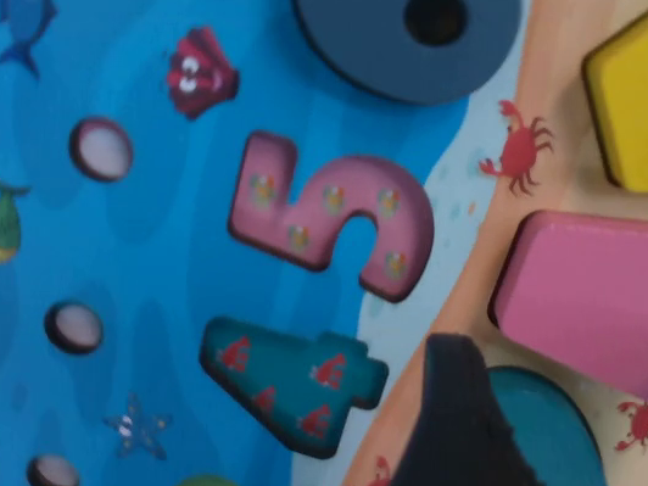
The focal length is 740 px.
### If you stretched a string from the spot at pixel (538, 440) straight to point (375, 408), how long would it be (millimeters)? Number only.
34

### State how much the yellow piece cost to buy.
The photo can't show what the yellow piece cost, so I can't tell.

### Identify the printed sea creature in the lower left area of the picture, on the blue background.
It is a starfish.

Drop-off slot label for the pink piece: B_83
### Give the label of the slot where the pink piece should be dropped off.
B_83

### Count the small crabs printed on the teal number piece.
Four crabs

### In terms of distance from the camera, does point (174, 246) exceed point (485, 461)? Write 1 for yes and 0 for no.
1

